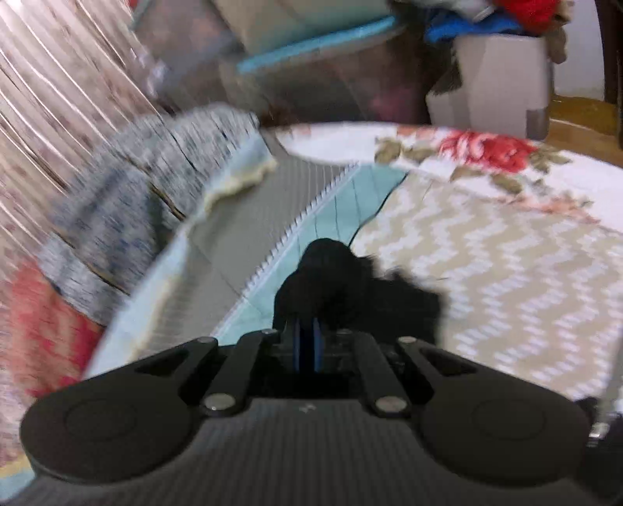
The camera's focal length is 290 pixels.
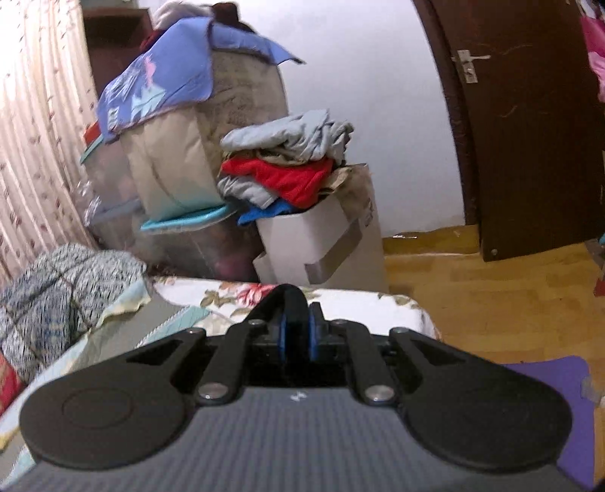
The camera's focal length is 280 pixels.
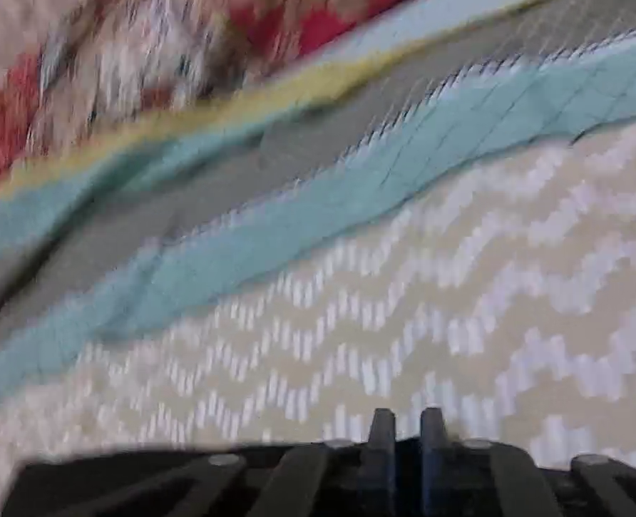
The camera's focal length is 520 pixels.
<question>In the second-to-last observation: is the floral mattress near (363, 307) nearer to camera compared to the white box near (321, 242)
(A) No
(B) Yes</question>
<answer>(B) Yes</answer>
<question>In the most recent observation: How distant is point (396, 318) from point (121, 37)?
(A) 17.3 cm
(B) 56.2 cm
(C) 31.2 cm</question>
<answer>(B) 56.2 cm</answer>
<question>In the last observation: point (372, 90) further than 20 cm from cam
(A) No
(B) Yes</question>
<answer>(B) Yes</answer>
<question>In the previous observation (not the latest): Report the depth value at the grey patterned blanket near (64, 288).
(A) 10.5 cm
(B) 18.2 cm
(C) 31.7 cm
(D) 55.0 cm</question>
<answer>(D) 55.0 cm</answer>
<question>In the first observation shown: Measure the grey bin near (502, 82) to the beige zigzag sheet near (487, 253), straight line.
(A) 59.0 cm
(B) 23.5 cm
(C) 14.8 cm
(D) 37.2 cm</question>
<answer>(B) 23.5 cm</answer>
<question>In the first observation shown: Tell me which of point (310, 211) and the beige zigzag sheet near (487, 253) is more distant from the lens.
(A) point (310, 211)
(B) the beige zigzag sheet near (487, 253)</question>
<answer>(A) point (310, 211)</answer>
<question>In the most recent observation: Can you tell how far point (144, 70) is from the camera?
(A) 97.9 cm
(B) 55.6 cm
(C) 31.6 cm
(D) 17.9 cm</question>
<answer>(B) 55.6 cm</answer>
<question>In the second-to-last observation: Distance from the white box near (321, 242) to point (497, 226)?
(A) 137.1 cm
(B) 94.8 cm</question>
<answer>(B) 94.8 cm</answer>
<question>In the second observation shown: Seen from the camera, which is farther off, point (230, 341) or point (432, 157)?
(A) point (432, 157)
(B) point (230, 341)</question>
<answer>(A) point (432, 157)</answer>
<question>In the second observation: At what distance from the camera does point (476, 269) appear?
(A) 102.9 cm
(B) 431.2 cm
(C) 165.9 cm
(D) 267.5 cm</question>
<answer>(A) 102.9 cm</answer>
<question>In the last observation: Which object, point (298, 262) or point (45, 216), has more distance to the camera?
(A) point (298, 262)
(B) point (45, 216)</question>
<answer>(B) point (45, 216)</answer>
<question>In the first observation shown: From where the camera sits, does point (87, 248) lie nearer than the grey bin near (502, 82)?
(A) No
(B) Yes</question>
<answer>(A) No</answer>
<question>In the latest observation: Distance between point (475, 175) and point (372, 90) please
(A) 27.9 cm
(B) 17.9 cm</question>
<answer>(B) 17.9 cm</answer>
